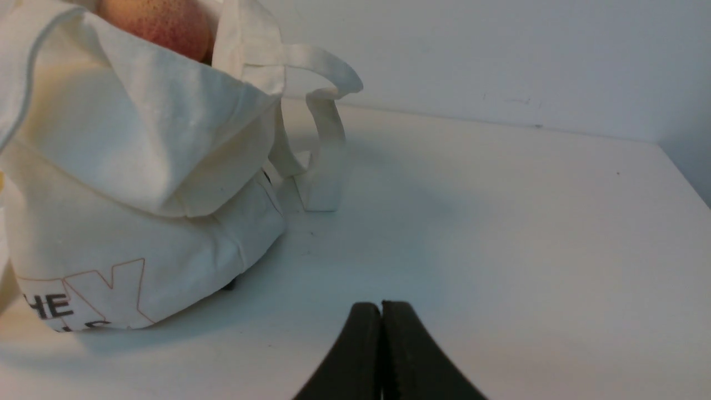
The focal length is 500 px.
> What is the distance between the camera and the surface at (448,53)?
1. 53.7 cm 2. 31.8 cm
1
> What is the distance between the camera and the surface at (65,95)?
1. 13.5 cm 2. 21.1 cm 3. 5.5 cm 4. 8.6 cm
2
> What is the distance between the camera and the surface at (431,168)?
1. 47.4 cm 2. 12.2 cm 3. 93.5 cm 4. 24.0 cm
1
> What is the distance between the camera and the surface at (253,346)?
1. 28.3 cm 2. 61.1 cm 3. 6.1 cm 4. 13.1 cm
1
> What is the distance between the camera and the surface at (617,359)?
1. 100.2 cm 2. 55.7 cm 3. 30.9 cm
3
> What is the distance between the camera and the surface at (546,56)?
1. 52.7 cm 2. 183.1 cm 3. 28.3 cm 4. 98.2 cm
1
